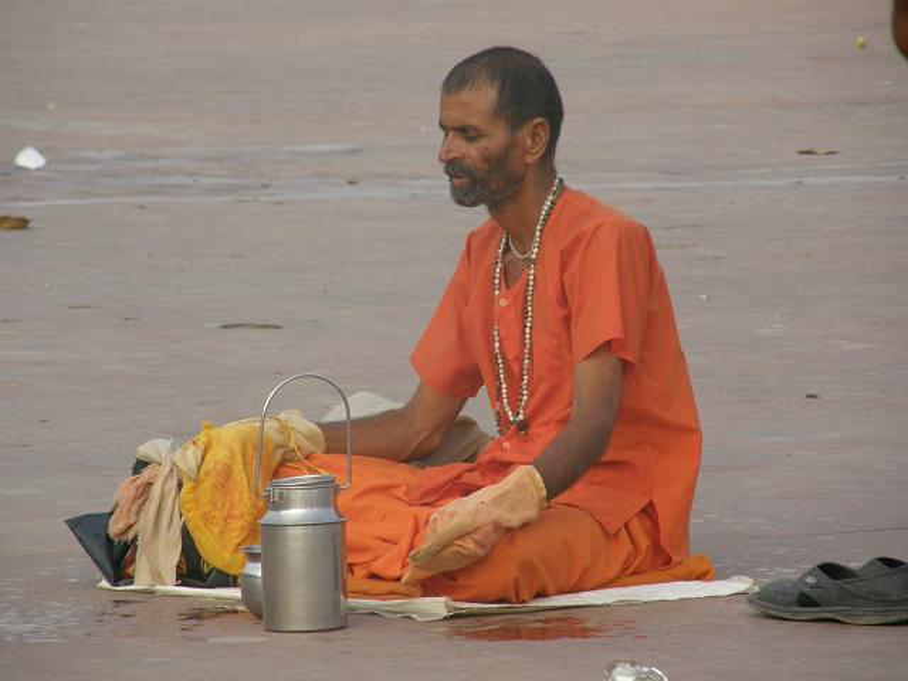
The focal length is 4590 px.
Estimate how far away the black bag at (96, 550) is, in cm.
1150.0
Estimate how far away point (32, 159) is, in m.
32.719
